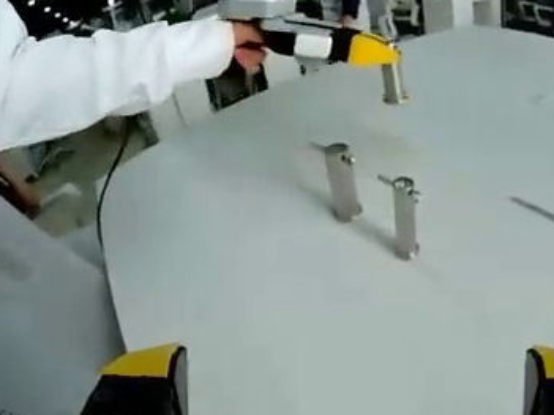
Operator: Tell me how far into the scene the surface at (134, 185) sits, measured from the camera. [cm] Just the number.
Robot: 46
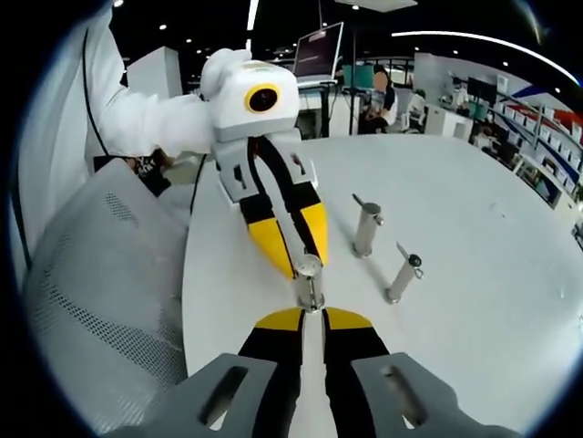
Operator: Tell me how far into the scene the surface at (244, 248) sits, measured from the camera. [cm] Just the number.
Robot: 23
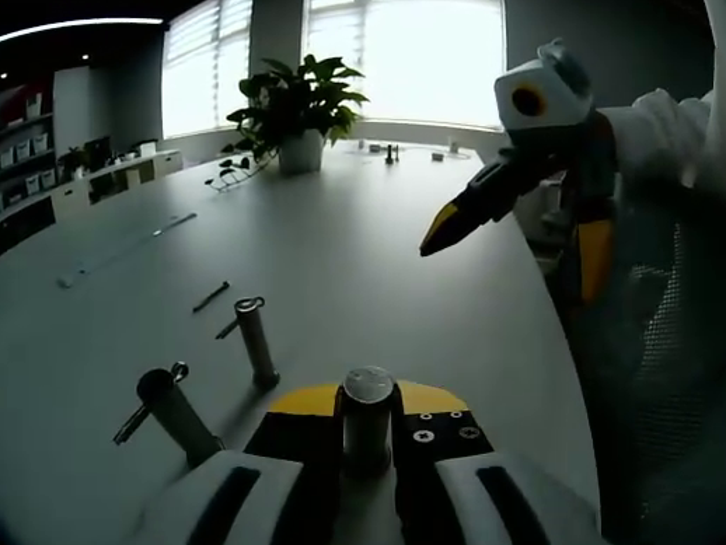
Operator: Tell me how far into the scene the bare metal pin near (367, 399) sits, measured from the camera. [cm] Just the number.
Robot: 10
